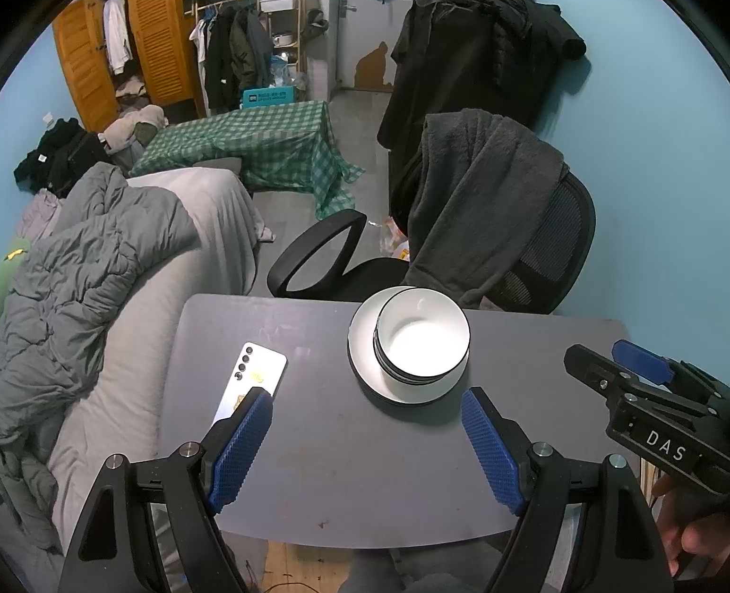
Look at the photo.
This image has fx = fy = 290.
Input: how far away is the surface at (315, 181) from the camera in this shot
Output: About 132.0 centimetres.
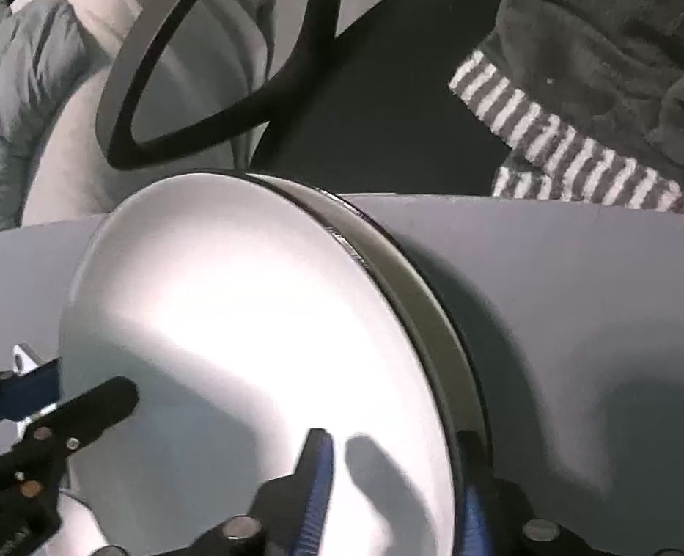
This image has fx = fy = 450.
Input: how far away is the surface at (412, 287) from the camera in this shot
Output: About 11.1 centimetres.
